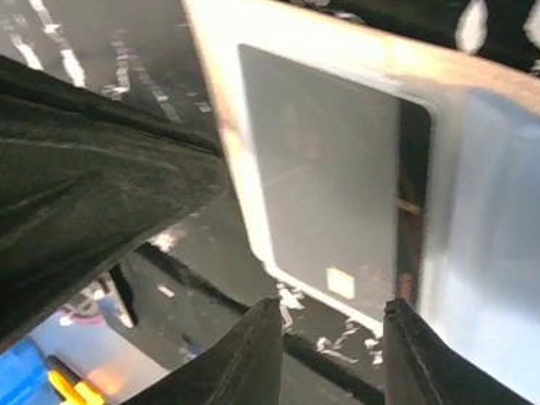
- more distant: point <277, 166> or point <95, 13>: point <95, 13>
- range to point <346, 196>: 16.2 cm
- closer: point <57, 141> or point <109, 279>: point <57, 141>
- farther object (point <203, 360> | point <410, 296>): point <410, 296>
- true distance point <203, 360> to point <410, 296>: 8.3 cm
